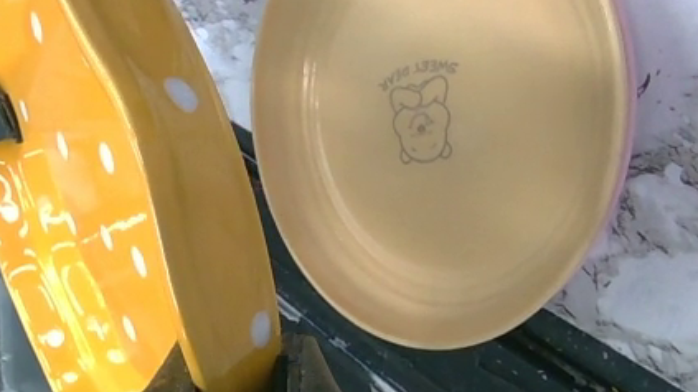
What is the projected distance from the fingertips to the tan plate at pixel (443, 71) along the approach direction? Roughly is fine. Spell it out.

One hundred fifty-eight millimetres.

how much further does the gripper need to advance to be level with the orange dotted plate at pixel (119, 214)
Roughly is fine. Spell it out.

Sixty-five millimetres.

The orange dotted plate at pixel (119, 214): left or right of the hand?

Left.

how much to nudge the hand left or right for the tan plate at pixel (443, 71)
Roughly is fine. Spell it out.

Seventy-six millimetres to the right.

